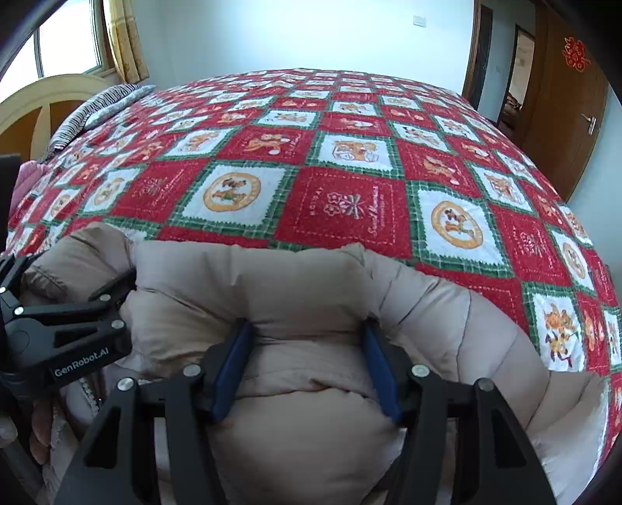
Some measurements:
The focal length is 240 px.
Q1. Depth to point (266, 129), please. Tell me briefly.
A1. About 266 mm.

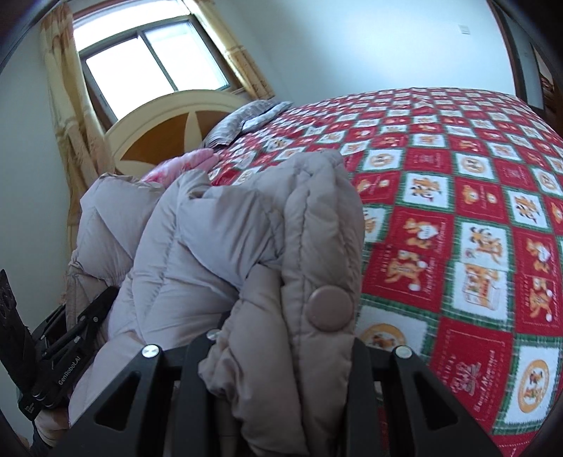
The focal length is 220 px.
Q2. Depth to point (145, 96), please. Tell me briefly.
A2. About 1088 mm.

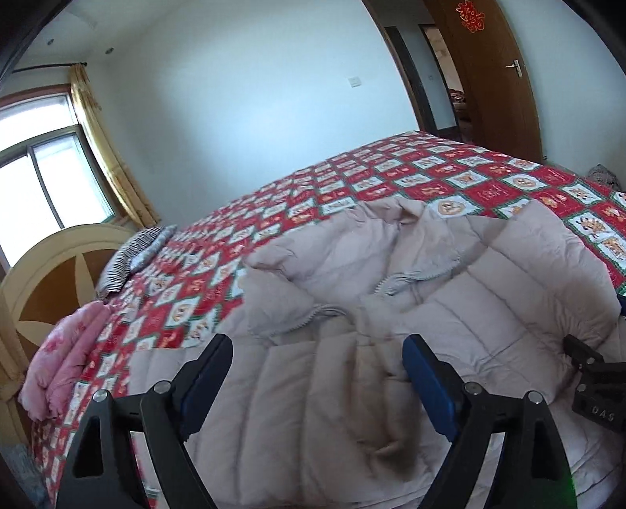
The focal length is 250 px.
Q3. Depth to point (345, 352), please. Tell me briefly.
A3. About 200 mm.

